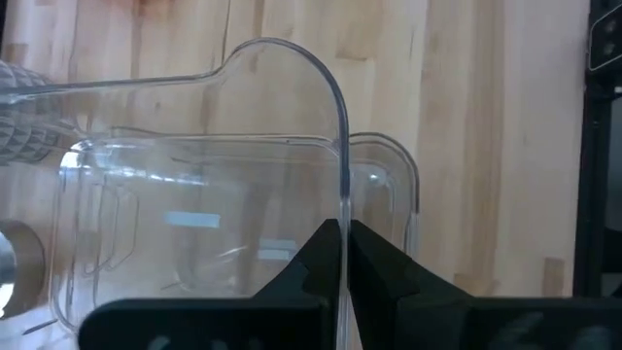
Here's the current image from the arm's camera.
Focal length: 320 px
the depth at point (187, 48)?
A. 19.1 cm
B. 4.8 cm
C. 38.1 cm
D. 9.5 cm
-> C. 38.1 cm
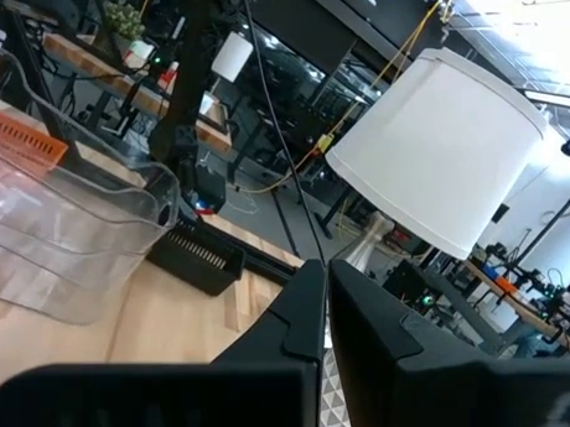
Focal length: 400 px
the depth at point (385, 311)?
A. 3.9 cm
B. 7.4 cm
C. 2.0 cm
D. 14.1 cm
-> B. 7.4 cm
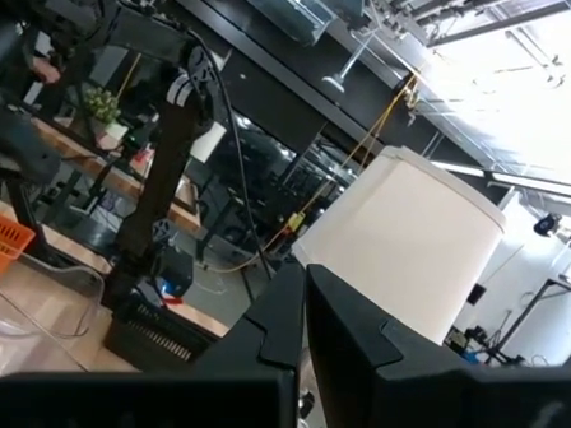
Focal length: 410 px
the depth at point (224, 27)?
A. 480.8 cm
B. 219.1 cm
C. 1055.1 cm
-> A. 480.8 cm
